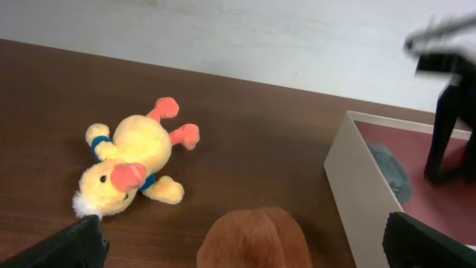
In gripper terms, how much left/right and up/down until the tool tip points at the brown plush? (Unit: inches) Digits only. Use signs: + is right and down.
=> [+0.2, +3.3]
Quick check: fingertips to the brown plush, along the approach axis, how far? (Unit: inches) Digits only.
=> 2.5
